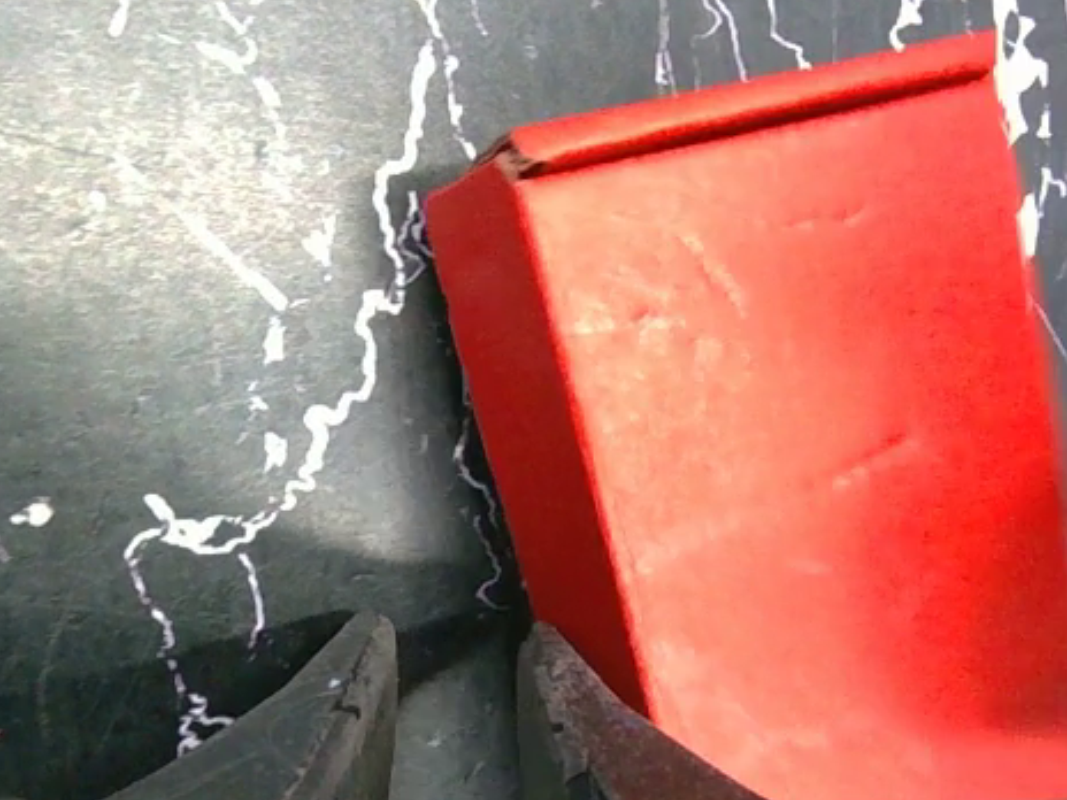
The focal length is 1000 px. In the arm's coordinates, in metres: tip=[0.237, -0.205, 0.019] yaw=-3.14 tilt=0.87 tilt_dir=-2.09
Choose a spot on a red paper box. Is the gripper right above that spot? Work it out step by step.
Red paper box: pixel (737, 272)
Where the gripper would land: (427, 630)
Offset right in the image ≈ 0.029 m
Offset up in the image ≈ 0.054 m
Image right, in the arm's axes = (cos(yaw), sin(yaw)) = (cos(-3.14), sin(-3.14)) = (-1.000, -0.002)
Image up, in the arm's axes = (-sin(yaw), cos(yaw)) = (0.002, -1.000)
Move = offset right · image right + offset up · image up = 0.029 · (-1.000, -0.002) + 0.054 · (0.002, -1.000) = (-0.029, -0.054) m
Goal = tip + move = (0.237, -0.205) + (-0.029, -0.054) = (0.208, -0.259) m
Length of the move = √((-0.029)² + (-0.054)²) = 0.061 m
Lined up (within 0.02 m)? 0.061 ≥ 0.02, so no
